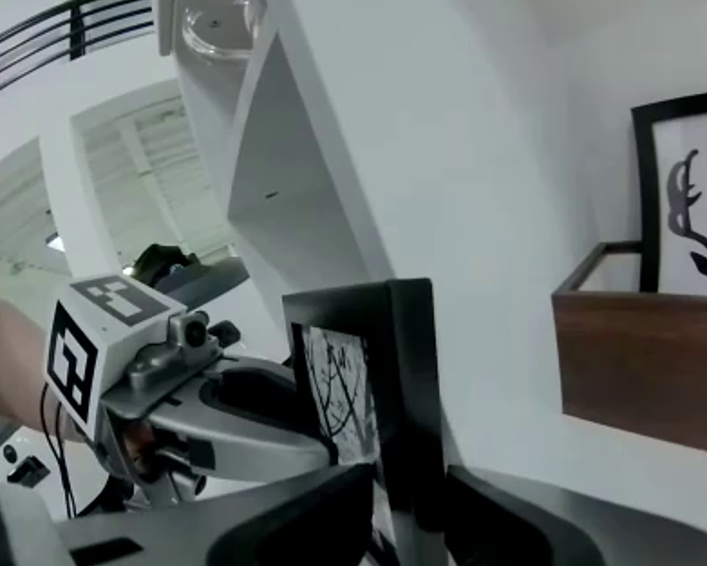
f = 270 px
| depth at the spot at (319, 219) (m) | 0.356 |
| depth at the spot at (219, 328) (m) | 0.815 |
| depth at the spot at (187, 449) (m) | 0.130 |
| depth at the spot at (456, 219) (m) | 0.100 |
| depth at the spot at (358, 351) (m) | 0.095 |
